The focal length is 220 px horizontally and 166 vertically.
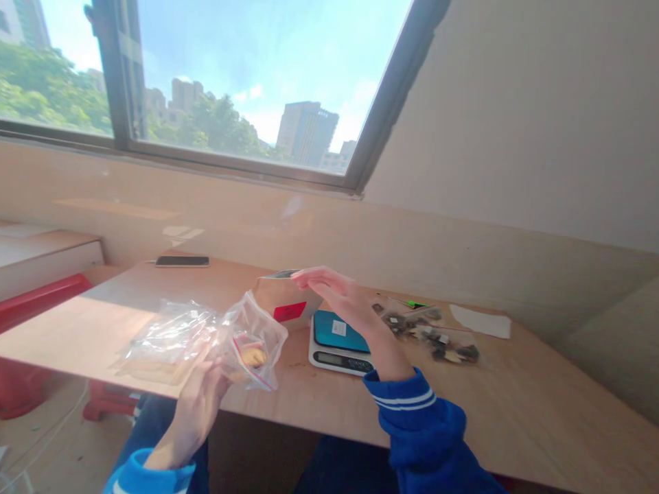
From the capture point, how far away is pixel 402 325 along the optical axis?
60.6 cm

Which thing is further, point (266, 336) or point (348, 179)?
point (348, 179)

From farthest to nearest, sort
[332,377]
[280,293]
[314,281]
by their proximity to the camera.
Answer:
[332,377] → [280,293] → [314,281]

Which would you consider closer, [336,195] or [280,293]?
[280,293]

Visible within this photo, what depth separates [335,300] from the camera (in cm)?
26.8

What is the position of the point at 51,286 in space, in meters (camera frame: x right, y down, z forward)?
(-0.869, 0.165, 0.526)

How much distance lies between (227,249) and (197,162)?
438 mm

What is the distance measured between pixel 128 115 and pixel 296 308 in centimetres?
84.1

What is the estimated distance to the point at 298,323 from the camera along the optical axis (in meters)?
0.522

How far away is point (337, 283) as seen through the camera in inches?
11.40

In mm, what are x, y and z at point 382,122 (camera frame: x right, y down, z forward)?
(126, -411, 589)

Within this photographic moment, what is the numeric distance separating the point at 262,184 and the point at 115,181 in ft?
4.441

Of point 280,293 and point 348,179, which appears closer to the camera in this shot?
point 280,293

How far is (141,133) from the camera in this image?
1.921 ft

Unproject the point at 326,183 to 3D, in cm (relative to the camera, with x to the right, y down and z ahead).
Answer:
(-1.4, -24.4, 65.0)

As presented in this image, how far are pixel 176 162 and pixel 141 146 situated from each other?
0.397ft

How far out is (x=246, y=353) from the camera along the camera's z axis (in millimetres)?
262

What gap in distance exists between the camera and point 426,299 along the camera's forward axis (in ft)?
2.637

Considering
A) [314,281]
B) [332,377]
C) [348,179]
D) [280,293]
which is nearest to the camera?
[314,281]

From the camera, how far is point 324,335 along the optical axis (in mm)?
484

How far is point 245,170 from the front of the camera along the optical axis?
606 millimetres

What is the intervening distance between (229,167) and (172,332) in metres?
0.573

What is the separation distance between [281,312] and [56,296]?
28.84 inches
